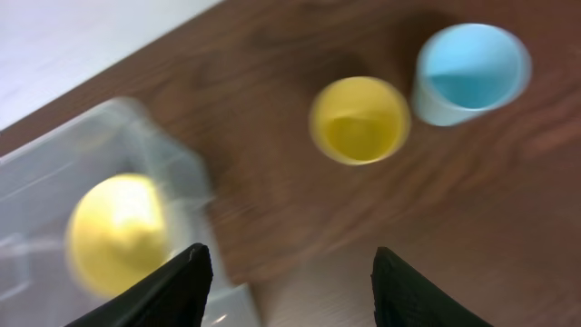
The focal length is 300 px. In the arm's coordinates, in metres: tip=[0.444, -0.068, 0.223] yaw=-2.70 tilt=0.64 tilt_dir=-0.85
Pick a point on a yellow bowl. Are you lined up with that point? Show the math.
Yellow bowl: at (359, 113)
Spot straight below the gripper: (332, 233)
Gap right in the picture ≈ 0.034 m
Gap up in the picture ≈ 0.130 m
Picture right, in the arm's axes = (cos(yaw), sin(yaw)) = (cos(-2.70), sin(-2.70)) = (-0.904, -0.427)
Picture up, in the arm's axes = (-sin(yaw), cos(yaw)) = (0.427, -0.904)
Move = gap right × picture right + gap up × picture up = 0.034 × (-0.904, -0.427) + 0.130 × (0.427, -0.904) = (0.025, -0.132) m
New position = tip + move = (0.444, -0.068) + (0.025, -0.132) = (0.469, -0.200) m
Distance to move = √(0.025² + (-0.132)²) = 0.134 m
Lined up (within 0.02 m)? 0.134 ≥ 0.02, so no
